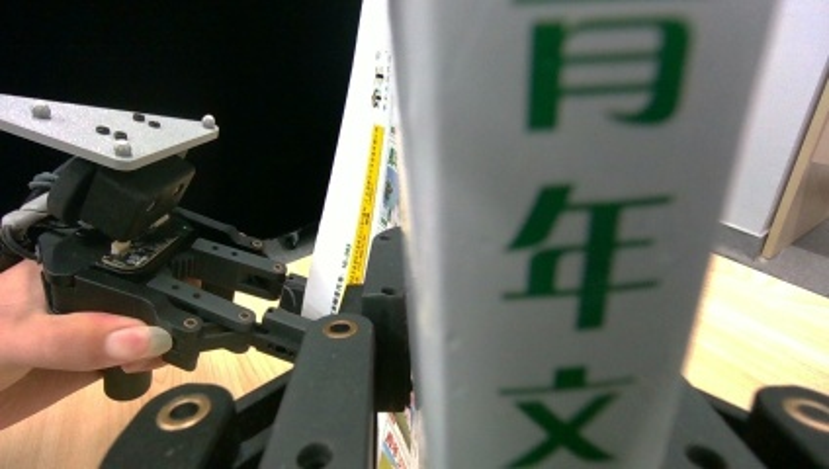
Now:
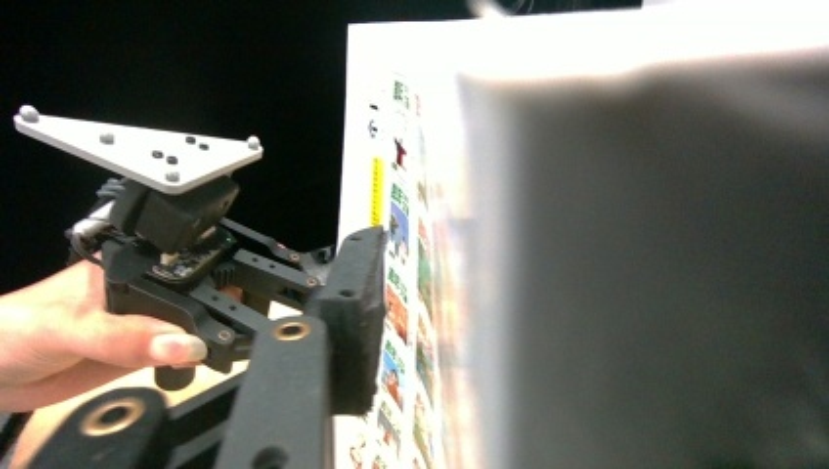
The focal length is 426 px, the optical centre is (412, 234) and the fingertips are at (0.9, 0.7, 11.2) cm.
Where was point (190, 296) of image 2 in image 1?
[147, 286]
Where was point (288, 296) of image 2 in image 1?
[252, 283]
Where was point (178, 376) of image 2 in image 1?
[134, 380]
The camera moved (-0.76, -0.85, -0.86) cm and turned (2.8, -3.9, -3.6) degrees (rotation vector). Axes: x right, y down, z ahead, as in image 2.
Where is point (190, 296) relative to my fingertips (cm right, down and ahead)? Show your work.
In image 1: (147, 286)
Lens distortion: small
With the camera's turn undone = (147, 286) rotated by (-2.8, 3.9, 3.6) degrees = (181, 289)
Shift in x = 181 - 190 = -9 px, too small to triangulate
Depth ≈ 20.0 cm
Right of the camera = (x - centre x) * depth / focal length = (190 - 412) * 20.0 / 426 = -10.4 cm
Down from the camera = (y - centre y) * depth / focal length = (296 - 234) * 20.0 / 426 = 2.9 cm
From the fingertips = (right, down, depth) - fingertips = (-10.4, 2.9, 20.0) - (0.9, 0.7, 11.2) = (-11.3, 2.2, 8.8) cm
Would closing now pinch that exact spot? no
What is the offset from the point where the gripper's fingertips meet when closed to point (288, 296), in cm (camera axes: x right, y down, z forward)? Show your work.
In image 1: (252, 283)
Lens distortion: small
With the camera's turn undone = (252, 283) rotated by (-2.8, 3.9, 3.6) degrees = (280, 294)
Shift in x = 280 - 288 = -8 px, too small to triangulate
Depth ≈ 24.0 cm
Right of the camera = (x - centre x) * depth / focal length = (288 - 412) * 24.0 / 426 = -7.0 cm
Down from the camera = (y - centre y) * depth / focal length = (296 - 234) * 24.0 / 426 = 3.5 cm
From the fingertips = (right, down, depth) - fingertips = (-7.0, 3.5, 24.0) - (0.9, 0.7, 11.2) = (-7.9, 2.8, 12.8) cm
Would closing now pinch that exact spot? no
